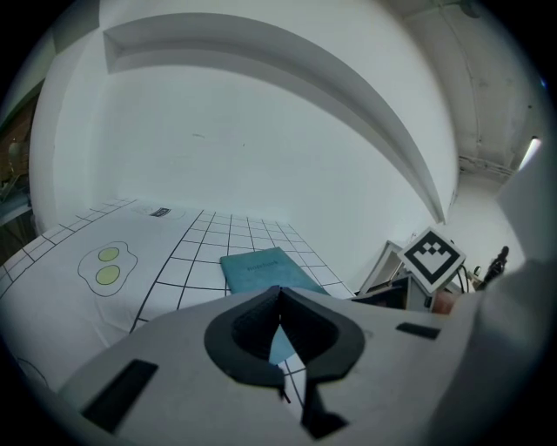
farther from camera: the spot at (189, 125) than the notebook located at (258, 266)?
yep
